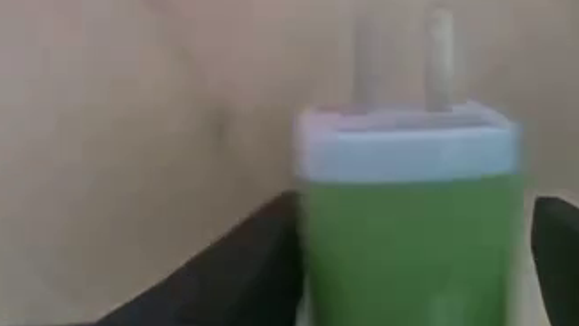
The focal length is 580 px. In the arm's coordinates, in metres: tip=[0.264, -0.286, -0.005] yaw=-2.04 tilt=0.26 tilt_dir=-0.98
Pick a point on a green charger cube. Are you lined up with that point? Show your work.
Green charger cube: pixel (410, 246)
Spot straight below the gripper: (421, 232)
Offset right in the picture ≈ -0.007 m
Offset up in the picture ≈ 0.004 m
Picture right, in the arm's axes = (cos(yaw), sin(yaw)) = (cos(-2.04), sin(-2.04)) = (-0.452, -0.892)
Picture up, in the arm's axes = (-sin(yaw), cos(yaw)) = (0.892, -0.452)
Move = offset right × picture right + offset up × picture up = -0.007 × (-0.452, -0.892) + 0.004 × (0.892, -0.452) = (0.007, 0.004) m
Target = tip + move = (0.264, -0.286) + (0.007, 0.004) = (0.271, -0.282) m
Distance to move = √(0.007² + 0.004²) = 0.008 m
Lined up (within 0.02 m)? 0.008 < 0.02, so yes
